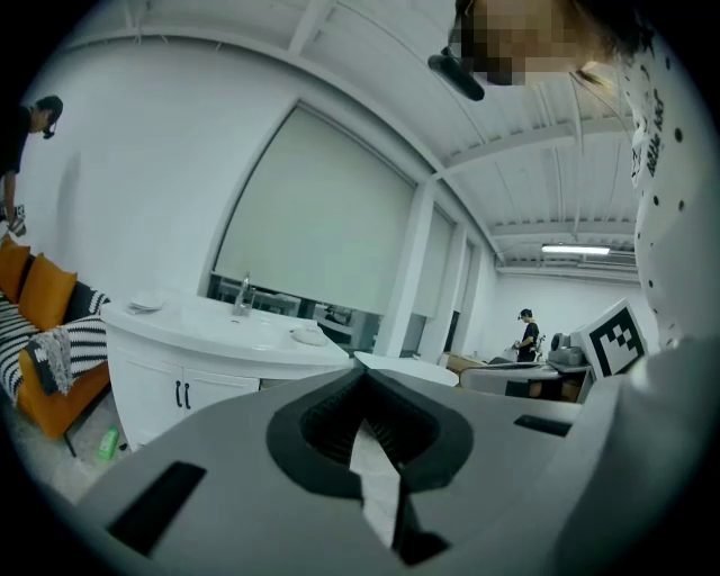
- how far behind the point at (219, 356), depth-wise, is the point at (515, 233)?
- 69.3 inches.
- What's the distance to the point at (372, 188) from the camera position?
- 59.9 inches.
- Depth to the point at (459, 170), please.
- 61.4 inches.
